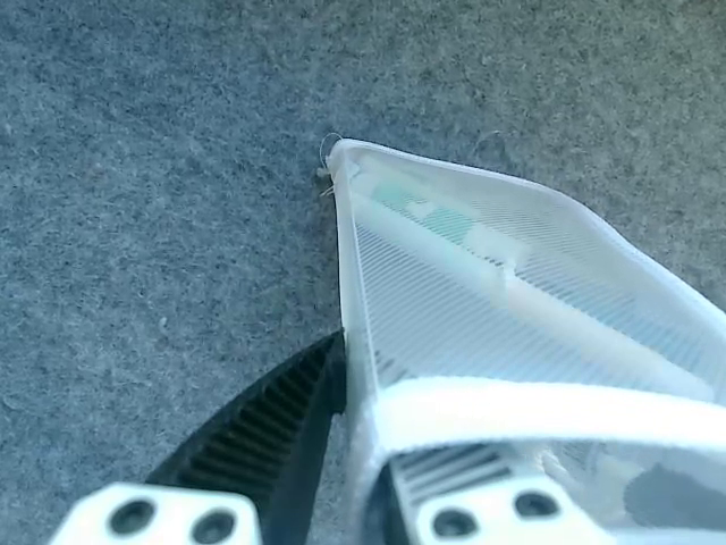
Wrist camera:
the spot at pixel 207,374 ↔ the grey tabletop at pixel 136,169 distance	11.0 centimetres
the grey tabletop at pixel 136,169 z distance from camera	26.3 centimetres
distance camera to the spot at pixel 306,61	28.4 centimetres
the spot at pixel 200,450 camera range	8.9 centimetres
